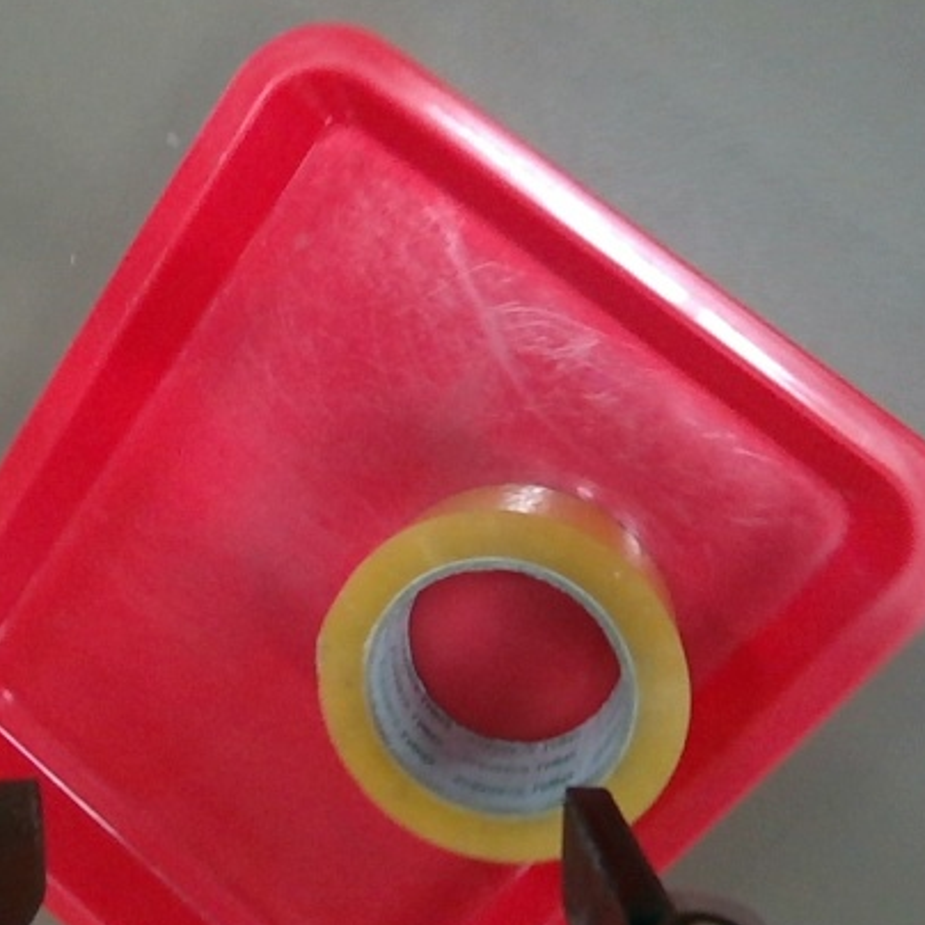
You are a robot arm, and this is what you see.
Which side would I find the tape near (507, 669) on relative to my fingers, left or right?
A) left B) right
B
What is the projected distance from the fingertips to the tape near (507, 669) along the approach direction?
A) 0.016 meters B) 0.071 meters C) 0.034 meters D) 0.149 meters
D
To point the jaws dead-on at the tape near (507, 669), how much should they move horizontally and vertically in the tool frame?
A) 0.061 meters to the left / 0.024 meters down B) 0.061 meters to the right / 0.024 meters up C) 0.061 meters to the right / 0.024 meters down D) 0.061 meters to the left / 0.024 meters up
C
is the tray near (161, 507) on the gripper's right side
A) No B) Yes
A
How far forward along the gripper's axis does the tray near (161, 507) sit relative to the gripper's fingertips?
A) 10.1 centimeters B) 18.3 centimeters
B
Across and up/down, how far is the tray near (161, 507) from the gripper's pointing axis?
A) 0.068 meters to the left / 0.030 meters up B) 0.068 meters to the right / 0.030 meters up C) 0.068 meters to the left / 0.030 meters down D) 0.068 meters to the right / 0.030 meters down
A
